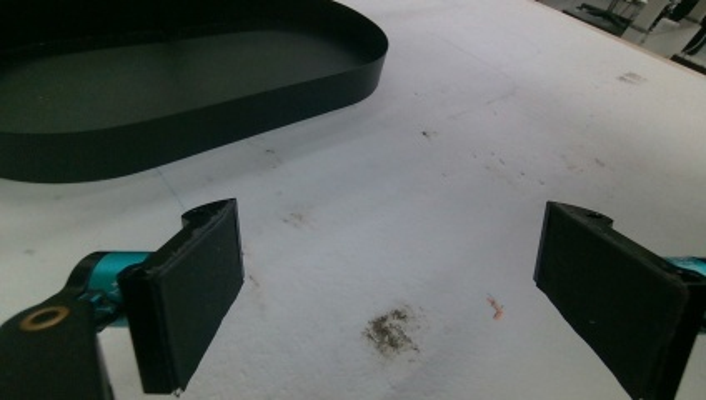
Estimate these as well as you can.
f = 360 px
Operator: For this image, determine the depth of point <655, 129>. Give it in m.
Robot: 0.386 m.
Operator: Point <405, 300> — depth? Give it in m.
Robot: 0.171 m.
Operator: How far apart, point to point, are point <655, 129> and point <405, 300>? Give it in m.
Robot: 0.390 m.
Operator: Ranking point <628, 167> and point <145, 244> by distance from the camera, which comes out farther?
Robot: Point <628, 167>.
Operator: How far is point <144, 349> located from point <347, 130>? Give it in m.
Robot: 0.217 m.
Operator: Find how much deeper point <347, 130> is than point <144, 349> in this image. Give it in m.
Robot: 0.200 m.
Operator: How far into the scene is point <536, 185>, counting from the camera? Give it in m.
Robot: 0.261 m.
